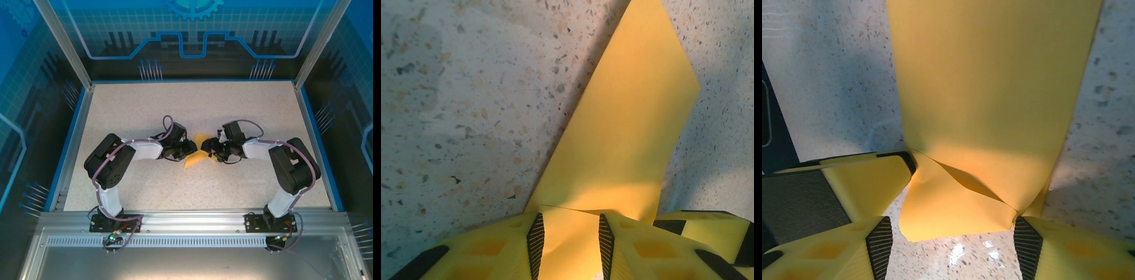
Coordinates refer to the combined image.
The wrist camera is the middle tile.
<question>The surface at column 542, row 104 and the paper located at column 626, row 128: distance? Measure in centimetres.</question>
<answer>5.0 cm.</answer>
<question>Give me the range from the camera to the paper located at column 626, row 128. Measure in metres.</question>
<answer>0.114 m.</answer>
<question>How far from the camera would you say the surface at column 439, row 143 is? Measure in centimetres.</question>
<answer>6.5 cm.</answer>
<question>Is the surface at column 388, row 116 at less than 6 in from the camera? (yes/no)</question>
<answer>Yes.</answer>
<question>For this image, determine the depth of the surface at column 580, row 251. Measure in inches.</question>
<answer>4.4 in.</answer>
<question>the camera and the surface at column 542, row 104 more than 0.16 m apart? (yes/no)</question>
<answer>No.</answer>
